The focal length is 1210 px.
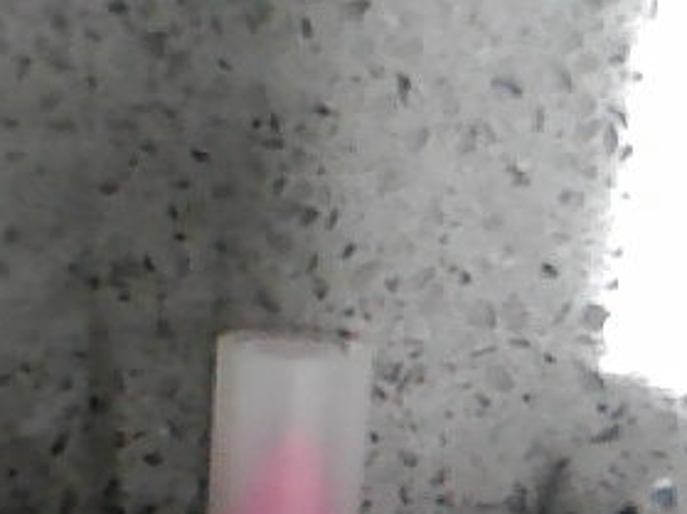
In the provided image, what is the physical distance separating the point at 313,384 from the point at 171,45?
38 mm

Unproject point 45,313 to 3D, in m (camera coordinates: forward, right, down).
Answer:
(0.127, -0.031, 0.006)

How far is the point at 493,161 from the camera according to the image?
0.123 metres

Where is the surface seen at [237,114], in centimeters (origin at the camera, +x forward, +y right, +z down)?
(12.4, -1.1, -1.5)

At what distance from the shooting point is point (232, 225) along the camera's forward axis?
125 millimetres

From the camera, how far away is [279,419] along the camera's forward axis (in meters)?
0.116

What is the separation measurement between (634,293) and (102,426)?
0.188 ft

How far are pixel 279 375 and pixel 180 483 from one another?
2.2 centimetres

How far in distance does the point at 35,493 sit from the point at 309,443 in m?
0.033

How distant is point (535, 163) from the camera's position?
0.404ft

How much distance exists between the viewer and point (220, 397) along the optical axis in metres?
0.119

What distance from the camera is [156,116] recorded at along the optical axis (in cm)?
12.5

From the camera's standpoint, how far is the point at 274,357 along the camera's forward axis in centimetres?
11.5

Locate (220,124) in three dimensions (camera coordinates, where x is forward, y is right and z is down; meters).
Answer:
(0.124, -0.013, -0.014)

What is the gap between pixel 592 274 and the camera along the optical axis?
4.88 inches

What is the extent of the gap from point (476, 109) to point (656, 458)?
4.1 cm

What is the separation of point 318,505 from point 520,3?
0.054 metres

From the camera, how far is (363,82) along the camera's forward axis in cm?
12.3
